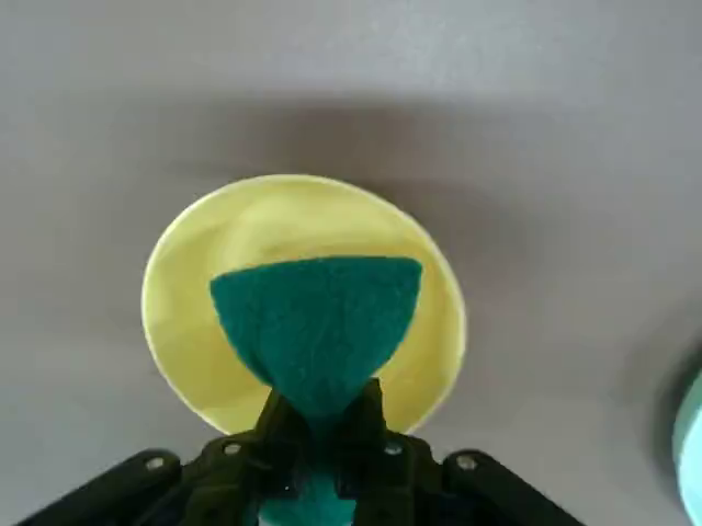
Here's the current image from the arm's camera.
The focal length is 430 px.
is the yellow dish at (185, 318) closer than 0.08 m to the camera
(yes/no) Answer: no
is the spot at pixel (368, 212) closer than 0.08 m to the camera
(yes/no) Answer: no
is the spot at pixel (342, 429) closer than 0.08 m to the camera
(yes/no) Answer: no
